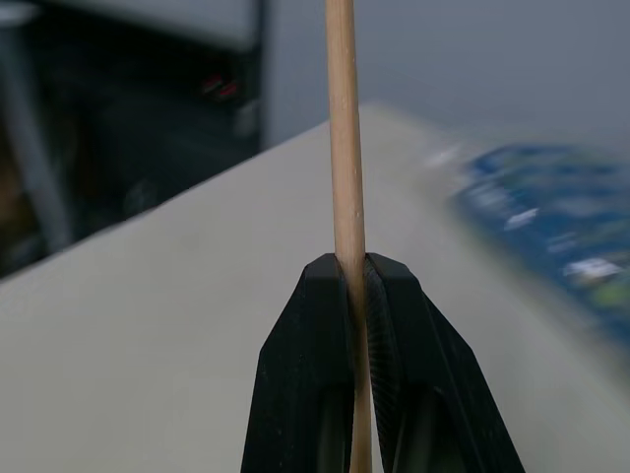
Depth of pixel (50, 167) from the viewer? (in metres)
0.857 m

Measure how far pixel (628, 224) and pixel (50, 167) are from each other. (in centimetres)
101.5 cm

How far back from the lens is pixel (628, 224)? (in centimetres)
28.0 cm

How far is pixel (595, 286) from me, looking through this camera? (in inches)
11.0 in

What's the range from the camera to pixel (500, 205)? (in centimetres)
33.6 cm

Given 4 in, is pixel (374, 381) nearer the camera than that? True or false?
True

